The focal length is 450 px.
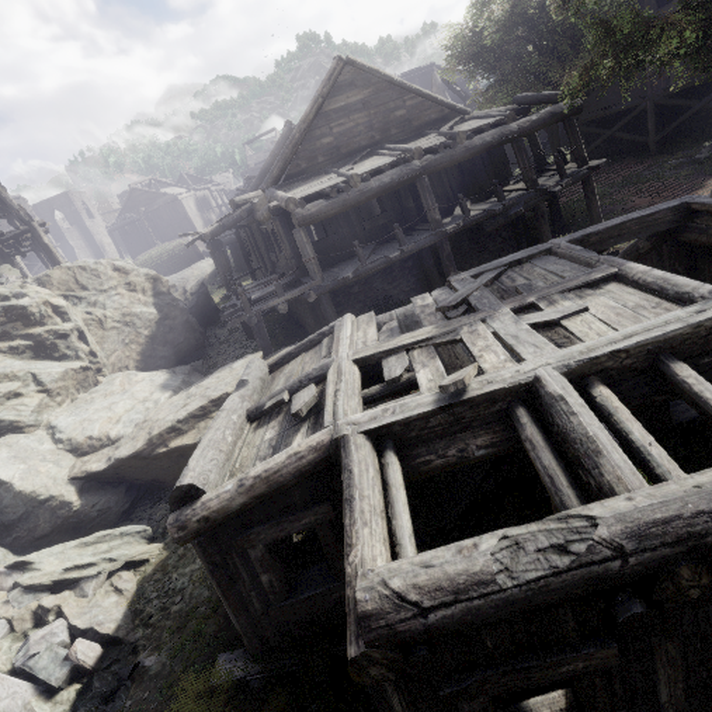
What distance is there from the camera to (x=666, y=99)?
83.1 feet

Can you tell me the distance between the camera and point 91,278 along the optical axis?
18425mm

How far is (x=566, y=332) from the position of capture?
220 inches

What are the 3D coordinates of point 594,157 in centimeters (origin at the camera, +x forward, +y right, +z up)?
(3104, 1634, 1344)

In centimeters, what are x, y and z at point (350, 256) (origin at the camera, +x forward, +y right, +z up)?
(1695, -18, 367)

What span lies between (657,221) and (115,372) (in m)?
17.9

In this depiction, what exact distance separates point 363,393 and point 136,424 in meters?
8.10

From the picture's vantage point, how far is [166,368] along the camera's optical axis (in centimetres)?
1944

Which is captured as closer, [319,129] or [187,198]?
[319,129]

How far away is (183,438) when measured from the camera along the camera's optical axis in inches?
420

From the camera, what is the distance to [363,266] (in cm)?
1479

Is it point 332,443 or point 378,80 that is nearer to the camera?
point 332,443

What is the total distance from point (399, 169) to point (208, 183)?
57579mm

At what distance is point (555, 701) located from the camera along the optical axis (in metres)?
3.80

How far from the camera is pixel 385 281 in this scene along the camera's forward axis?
17.5m

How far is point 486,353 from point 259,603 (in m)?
4.53

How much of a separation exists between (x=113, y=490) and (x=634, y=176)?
92.5ft

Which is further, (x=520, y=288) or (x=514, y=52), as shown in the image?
(x=514, y=52)

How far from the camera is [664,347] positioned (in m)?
4.62

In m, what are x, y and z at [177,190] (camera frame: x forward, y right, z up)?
(58.97, -22.60, 20.91)

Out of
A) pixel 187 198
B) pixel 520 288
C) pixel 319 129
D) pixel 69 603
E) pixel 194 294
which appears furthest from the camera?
pixel 187 198

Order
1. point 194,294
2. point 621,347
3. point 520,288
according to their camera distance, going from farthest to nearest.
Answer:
point 194,294 → point 520,288 → point 621,347

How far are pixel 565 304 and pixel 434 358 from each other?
197 cm
